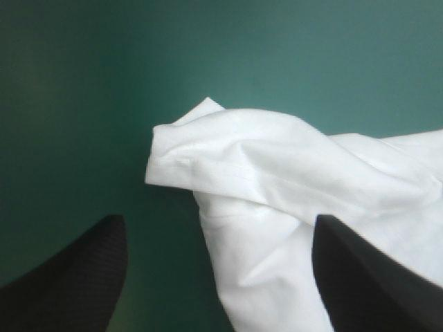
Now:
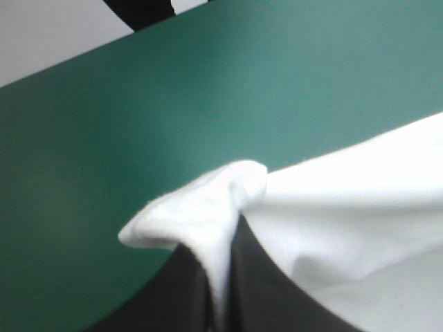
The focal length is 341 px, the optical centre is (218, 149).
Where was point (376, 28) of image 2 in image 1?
out of view
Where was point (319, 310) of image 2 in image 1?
on the gripper
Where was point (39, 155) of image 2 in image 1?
out of view
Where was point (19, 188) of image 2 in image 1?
out of view
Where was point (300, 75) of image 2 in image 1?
[430, 78]
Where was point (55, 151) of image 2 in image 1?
out of view
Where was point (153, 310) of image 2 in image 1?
on the gripper
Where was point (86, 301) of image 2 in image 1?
out of view
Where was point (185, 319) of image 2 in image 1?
on the gripper
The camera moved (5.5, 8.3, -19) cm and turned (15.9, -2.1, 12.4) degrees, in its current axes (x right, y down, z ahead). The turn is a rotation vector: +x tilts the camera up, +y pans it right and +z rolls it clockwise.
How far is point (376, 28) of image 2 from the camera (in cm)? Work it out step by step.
Same point in image 1: out of view, so can't triangulate
Depth by eye ≈ 46.8 cm
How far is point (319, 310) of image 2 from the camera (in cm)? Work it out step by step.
Same point in image 1: it moves with the camera, so can't triangulate
Depth by eye ≈ 6.5 cm
